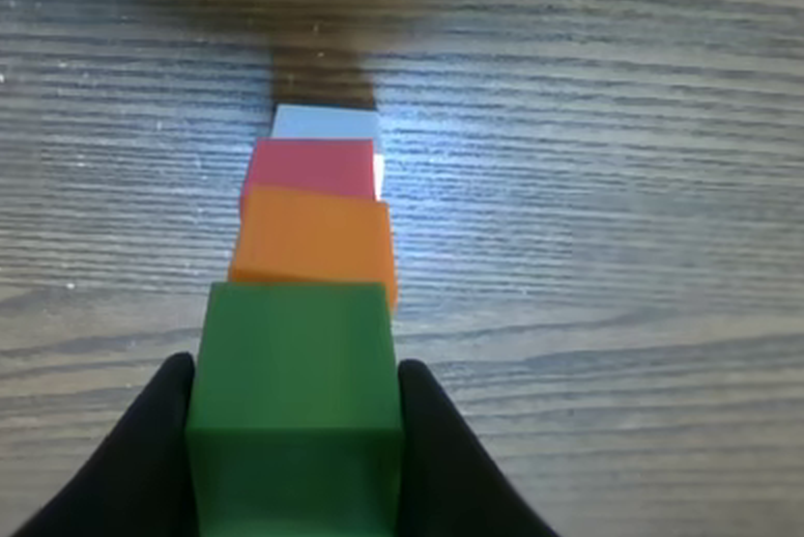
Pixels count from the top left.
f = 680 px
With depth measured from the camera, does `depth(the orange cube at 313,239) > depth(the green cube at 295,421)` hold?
yes
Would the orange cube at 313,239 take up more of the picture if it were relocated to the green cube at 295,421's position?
yes
